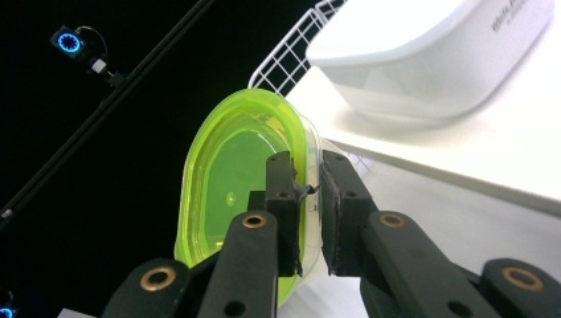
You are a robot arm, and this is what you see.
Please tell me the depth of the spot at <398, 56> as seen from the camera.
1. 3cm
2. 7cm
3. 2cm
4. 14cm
4
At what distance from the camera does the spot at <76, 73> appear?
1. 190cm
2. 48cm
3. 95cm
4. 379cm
3
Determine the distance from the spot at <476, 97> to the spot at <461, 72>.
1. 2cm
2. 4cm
1
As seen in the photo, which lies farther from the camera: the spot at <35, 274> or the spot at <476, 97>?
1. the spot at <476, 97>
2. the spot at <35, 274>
2
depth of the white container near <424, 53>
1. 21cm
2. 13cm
2
